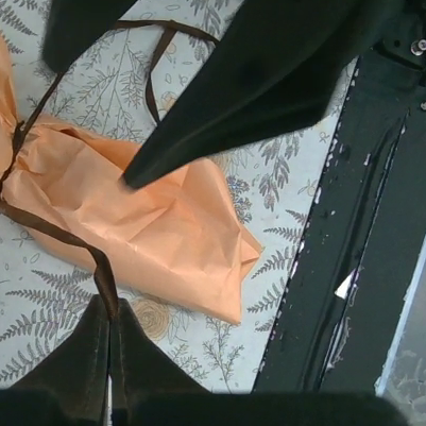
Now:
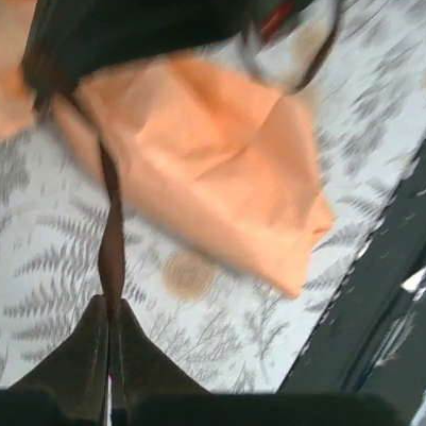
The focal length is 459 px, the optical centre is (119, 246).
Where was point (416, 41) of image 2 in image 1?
hidden
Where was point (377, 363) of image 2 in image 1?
[328, 367]
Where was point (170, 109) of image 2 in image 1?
[101, 185]
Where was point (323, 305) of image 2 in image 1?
[271, 323]
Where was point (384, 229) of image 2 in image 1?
[307, 250]
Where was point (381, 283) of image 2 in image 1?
[316, 295]
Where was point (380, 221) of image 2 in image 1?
[303, 243]
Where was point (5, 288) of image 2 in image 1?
out of view
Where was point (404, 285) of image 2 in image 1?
[336, 293]
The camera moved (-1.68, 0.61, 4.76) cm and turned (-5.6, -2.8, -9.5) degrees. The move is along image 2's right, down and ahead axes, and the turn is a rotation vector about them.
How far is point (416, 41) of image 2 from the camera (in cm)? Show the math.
Match in image 1: hidden, so can't triangulate
Depth ≈ 33.5 cm
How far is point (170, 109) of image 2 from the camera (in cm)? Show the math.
Match in image 1: (101, 185)
Lens distortion: small
Without the rotation = (101, 185) rotated by (5.6, 2.8, 9.5) degrees = (137, 138)
Shift in x = 137 − 170 = -33 px
Pixels from centre = 137 − 119 = 18 px
Depth = (focal length × move right − pixels from centre × move ahead) ÷ shift = (459 × (-1.68) − 18 × 4.76) ÷ (-33) = (-771.12 − 85.68) ÷ (-33) = -856.8 ÷ (-33) = 26.0 cm
